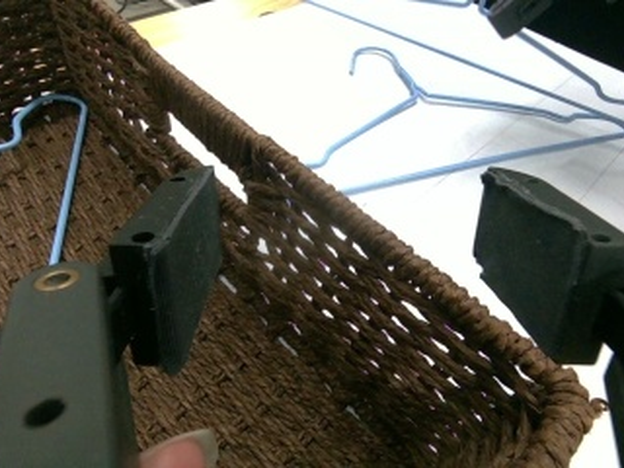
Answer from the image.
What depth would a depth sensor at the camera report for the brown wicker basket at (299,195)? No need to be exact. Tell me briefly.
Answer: 174mm or so.
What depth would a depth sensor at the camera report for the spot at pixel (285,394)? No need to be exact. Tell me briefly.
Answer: Estimated at 220mm.
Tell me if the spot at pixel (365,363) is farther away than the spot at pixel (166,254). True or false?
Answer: true
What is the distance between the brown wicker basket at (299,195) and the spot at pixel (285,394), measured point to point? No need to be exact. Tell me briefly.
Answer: 110mm
